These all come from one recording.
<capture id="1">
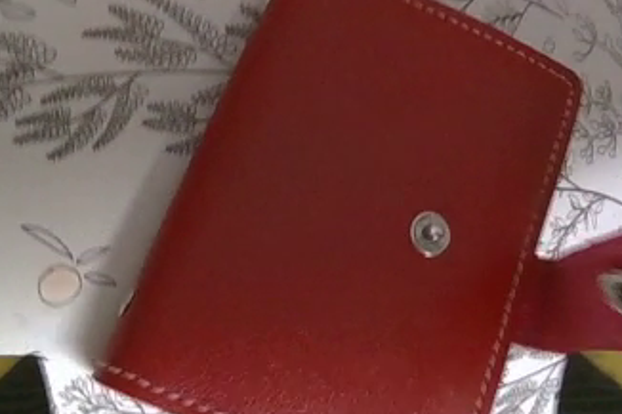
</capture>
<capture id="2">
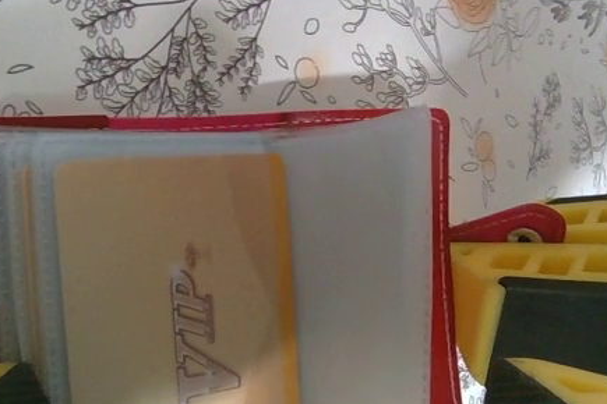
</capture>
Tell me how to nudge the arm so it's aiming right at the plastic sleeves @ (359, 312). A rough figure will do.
2 centimeters right / 0 centimeters up.
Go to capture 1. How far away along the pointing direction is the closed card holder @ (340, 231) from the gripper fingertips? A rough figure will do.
About 6 centimeters.
